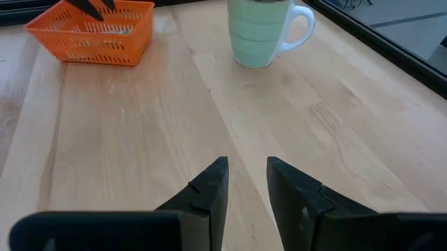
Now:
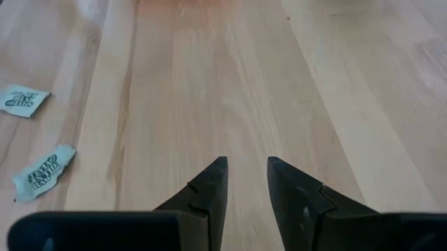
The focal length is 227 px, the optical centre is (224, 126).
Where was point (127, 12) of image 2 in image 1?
[51, 90]
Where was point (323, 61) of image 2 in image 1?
[241, 126]
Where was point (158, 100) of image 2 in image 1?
[85, 180]
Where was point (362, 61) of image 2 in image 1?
[271, 123]
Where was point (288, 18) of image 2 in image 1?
[209, 90]
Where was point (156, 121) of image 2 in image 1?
[82, 204]
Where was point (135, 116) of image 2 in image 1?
[58, 202]
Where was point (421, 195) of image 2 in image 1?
hidden
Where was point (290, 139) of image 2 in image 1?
hidden
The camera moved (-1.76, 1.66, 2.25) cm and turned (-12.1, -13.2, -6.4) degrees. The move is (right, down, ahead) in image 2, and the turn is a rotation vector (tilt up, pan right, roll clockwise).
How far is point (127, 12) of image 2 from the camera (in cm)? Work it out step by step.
Match in image 1: (51, 90)
Lens distortion: small
With the camera's turn undone = (51, 90) rotated by (12.1, 13.2, 6.4) degrees = (122, 31)
Shift in y = 31 - 12 = 19 px
Pixels from centre = 31 - 126 = -95 px
Depth = (focal length * move down - pixels from centre * move ahead) / shift = (227 * 1.66 - (-95) * 2.25) / 19 = (376.82 - (-213.75)) / 19 = 590.57 / 19 = 31.1 cm
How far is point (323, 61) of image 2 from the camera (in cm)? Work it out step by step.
Match in image 1: (241, 126)
Lens distortion: small
With the camera's turn undone = (241, 126) rotated by (12.1, 13.2, 6.4) degrees = (299, 81)
Shift in x = 299 - 323 = -24 px
Pixels from centre = 299 - 224 = 75 px
Depth = (focal length * move right - pixels from centre * move ahead) / shift = (227 * (-1.76) - 75 * 2.25) / (-24) = (-399.52 - 168.75) / (-24) = -568.27 / (-24) = 23.7 cm
